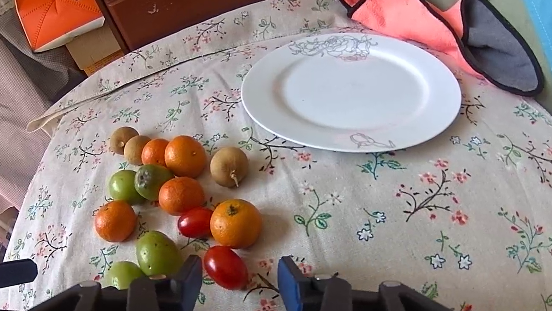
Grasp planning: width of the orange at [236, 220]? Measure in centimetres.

3.1 centimetres or so.

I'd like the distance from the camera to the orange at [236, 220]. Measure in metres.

It's 0.186 metres away.

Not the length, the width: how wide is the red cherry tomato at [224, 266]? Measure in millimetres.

Just about 20 millimetres.

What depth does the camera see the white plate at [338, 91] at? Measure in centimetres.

27.2 centimetres, roughly.

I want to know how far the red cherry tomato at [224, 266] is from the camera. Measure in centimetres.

17.8 centimetres, roughly.

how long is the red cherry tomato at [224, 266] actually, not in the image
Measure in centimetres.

That's around 3.1 centimetres.

